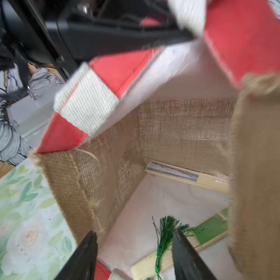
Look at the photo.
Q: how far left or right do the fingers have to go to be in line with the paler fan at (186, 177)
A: Right by 10.4 cm
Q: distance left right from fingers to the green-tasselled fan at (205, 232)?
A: Right by 11.4 cm
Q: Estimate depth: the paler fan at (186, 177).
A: ~32.2 cm
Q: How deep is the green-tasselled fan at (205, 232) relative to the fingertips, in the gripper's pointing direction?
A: ~10.9 cm
